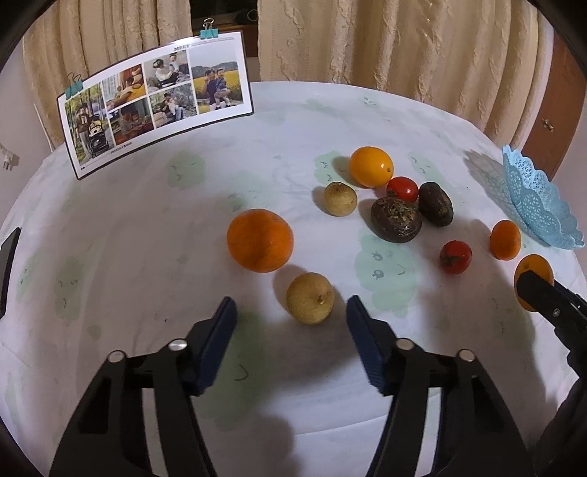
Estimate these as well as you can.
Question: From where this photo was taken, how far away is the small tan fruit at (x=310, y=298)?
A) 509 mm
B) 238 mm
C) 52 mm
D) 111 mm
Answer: D

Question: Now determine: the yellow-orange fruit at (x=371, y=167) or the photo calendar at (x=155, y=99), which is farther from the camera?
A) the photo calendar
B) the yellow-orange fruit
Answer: A

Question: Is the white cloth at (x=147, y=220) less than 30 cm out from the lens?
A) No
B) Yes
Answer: B

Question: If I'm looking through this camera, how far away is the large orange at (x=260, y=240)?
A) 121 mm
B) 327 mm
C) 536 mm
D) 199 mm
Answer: A

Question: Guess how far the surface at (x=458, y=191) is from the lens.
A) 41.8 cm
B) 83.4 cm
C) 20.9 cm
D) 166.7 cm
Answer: C

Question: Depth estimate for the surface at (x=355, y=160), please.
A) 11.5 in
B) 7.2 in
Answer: B

